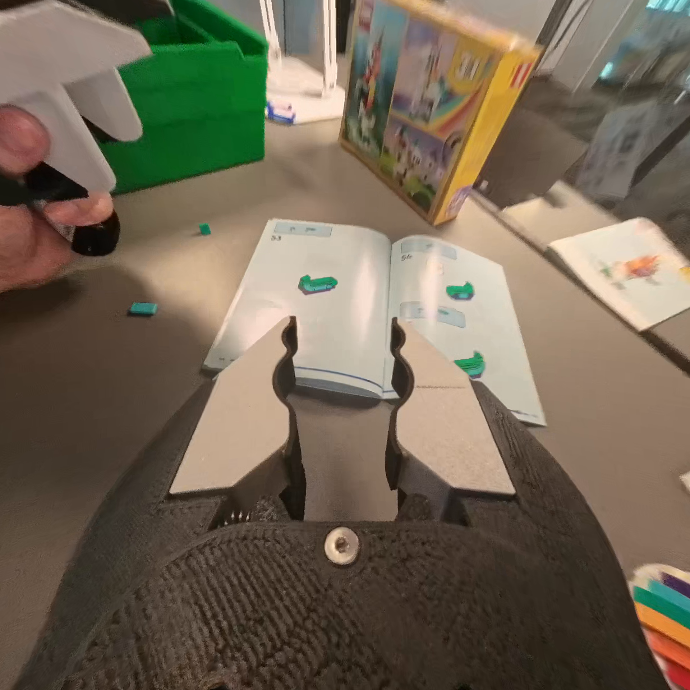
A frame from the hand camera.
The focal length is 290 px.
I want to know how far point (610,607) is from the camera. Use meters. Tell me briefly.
0.046 meters or so.

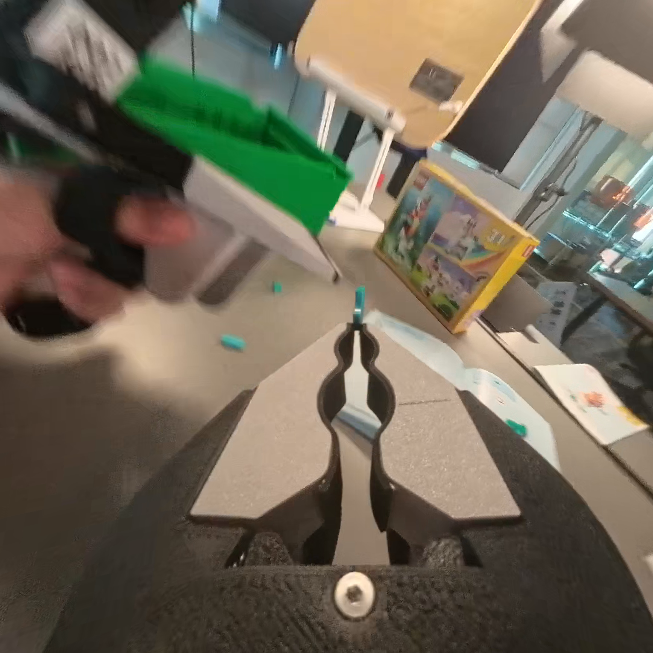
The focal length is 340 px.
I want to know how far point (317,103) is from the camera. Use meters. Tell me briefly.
2.771 meters or so.

